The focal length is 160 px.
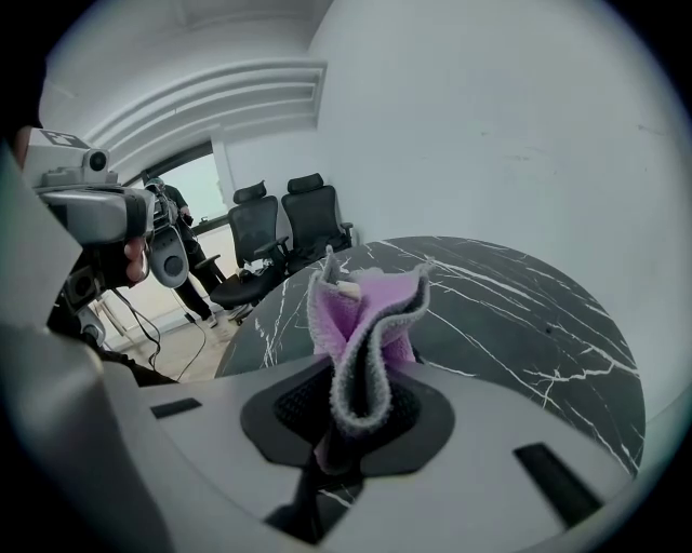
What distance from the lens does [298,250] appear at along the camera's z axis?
1.376 meters

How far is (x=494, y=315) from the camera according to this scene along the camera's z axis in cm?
21.1

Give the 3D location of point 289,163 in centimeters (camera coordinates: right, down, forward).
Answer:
(-59.8, -110.2, 138.0)

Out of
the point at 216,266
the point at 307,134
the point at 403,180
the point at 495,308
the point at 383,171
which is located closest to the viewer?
the point at 495,308

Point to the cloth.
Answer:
(362, 312)

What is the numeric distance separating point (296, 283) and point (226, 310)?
155.5cm

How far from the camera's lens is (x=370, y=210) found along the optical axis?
107.5cm

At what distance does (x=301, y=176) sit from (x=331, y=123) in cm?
58.5

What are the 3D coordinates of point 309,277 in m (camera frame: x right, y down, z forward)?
(-0.106, 0.005, 0.427)

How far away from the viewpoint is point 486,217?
0.440 meters

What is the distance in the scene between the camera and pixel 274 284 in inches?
44.32

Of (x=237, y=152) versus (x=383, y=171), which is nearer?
(x=383, y=171)

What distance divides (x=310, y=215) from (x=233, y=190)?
2.693ft

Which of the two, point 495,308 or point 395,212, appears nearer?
point 495,308

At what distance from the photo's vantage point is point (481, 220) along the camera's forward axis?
45.7 centimetres

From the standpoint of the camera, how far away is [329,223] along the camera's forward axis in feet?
4.908

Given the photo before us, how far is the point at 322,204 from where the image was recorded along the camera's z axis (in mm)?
1466

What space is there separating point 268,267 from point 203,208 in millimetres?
1259
